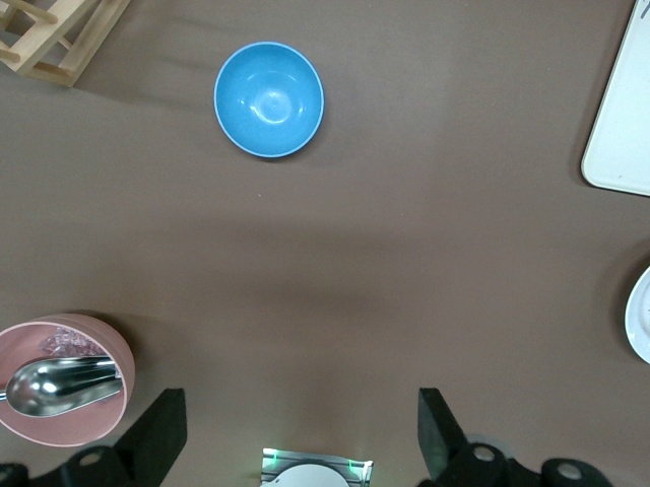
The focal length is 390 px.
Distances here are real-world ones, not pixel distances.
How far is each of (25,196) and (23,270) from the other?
0.375 ft

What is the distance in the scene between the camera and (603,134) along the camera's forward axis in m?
0.539

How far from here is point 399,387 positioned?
64.5 cm

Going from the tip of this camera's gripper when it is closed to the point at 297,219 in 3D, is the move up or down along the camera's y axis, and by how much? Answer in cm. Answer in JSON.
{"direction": "up", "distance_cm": 10.3}

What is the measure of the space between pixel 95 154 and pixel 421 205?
1.519 ft

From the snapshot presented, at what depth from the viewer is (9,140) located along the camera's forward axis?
53.6 centimetres

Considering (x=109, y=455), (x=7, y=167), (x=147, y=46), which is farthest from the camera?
(x=7, y=167)

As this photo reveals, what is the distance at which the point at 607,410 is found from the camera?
661mm

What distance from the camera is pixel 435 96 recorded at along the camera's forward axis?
20.75 inches

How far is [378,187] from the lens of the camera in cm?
55.8

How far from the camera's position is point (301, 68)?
48.3 centimetres

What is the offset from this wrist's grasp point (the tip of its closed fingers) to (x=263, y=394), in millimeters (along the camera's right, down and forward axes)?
(-96, 179, 482)

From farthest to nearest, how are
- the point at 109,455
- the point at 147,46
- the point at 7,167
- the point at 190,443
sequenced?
the point at 190,443 > the point at 7,167 > the point at 147,46 > the point at 109,455

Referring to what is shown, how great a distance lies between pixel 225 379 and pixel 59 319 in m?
0.257

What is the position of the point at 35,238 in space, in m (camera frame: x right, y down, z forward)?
(-0.431, -0.013, 0.573)

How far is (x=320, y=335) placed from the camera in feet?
2.030

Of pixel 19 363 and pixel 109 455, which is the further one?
pixel 19 363

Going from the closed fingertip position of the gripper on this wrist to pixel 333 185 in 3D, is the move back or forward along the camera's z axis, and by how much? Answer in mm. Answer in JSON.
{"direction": "forward", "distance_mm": 393}

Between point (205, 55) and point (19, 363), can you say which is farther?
point (19, 363)

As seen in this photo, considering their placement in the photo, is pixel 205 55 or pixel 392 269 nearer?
pixel 205 55

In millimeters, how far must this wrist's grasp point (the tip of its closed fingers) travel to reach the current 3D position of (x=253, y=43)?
432

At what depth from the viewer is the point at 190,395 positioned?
645mm

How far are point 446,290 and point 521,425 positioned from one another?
29.0cm

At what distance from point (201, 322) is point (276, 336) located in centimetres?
11.9

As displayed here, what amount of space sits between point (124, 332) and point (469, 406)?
57.5 cm

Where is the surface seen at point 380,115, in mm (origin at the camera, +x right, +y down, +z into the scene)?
(71, -180, 533)

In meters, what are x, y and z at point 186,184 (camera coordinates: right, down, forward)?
(-0.200, -0.090, 0.554)
